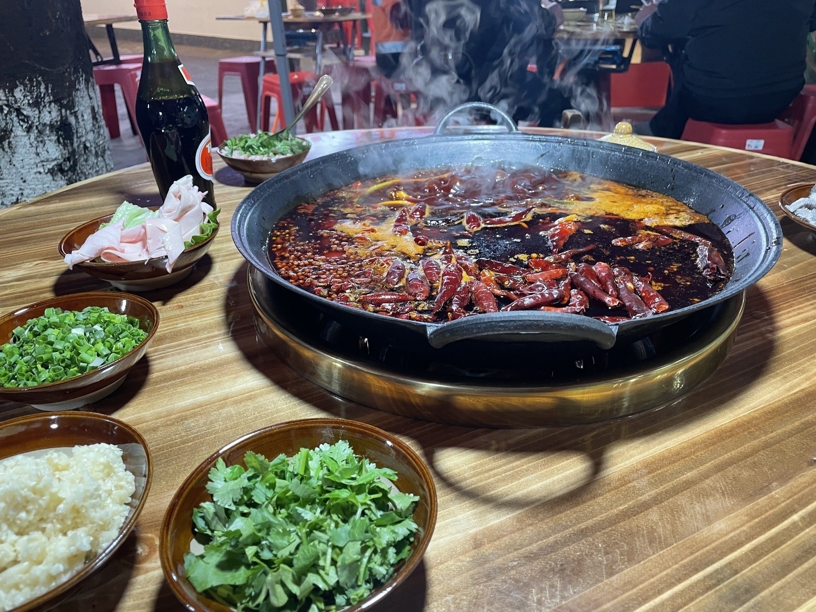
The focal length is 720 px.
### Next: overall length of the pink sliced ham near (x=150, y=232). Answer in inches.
4.9

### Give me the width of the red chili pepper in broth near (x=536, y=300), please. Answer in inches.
0.4

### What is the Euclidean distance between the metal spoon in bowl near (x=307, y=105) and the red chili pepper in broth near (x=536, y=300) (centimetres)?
38.0

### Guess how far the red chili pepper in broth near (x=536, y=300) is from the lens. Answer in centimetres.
52.1

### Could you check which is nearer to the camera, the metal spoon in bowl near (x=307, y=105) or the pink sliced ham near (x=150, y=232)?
pink sliced ham

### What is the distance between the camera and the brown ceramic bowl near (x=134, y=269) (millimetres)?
575

